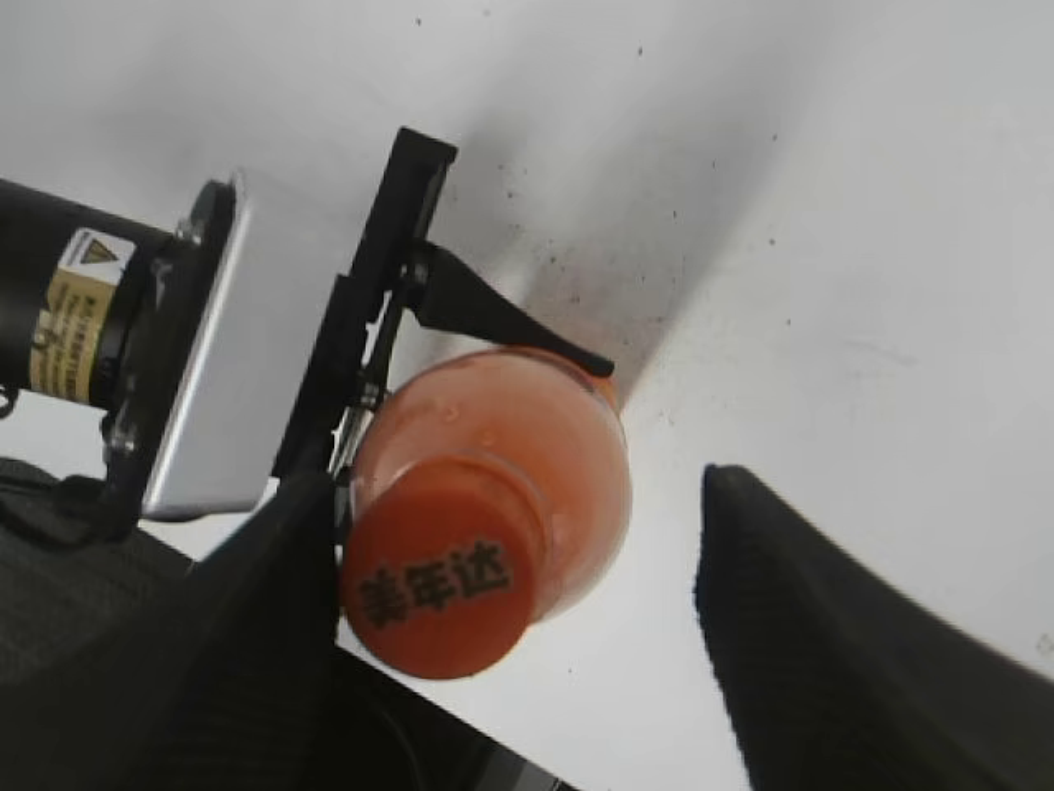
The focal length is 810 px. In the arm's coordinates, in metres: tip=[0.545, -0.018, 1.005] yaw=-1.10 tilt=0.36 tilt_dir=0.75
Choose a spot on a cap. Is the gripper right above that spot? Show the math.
Cap: pixel (437, 577)
Where the gripper would land: (523, 535)
Error right in the image ≈ -0.010 m
Error up in the image ≈ -0.003 m
Image right, in the arm's axes = (cos(yaw), sin(yaw)) = (cos(-1.10), sin(-1.10)) = (0.454, -0.891)
Image up, in the arm's axes = (-sin(yaw), cos(yaw)) = (0.891, 0.454)
Move = error right × image right + error up × image up = -0.010 × (0.454, -0.891) + (-0.003) × (0.891, 0.454) = (-0.007, 0.008) m
Goal = tip + move = (0.545, -0.018) + (-0.007, 0.008) = (0.538, -0.010) m
Length of the move = √((-0.007)² + 0.008²) = 0.011 m
Lined up (within 0.02 m)? 0.011 < 0.02, so yes
